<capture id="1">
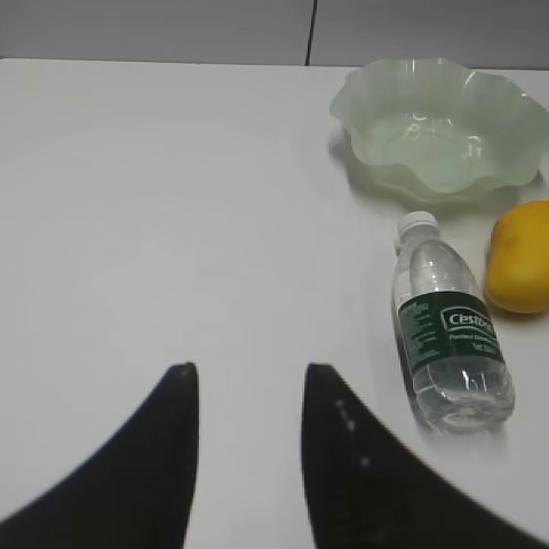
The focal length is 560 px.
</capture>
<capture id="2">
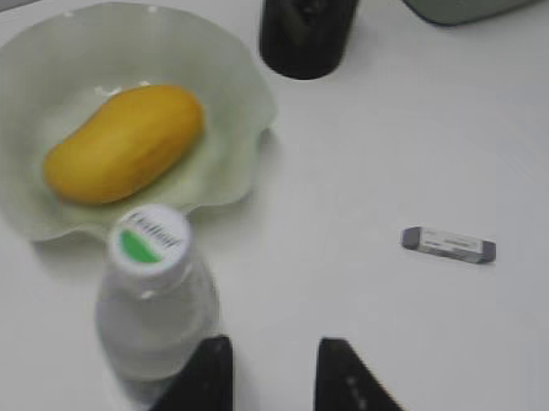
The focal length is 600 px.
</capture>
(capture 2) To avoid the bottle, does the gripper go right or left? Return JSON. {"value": "right"}
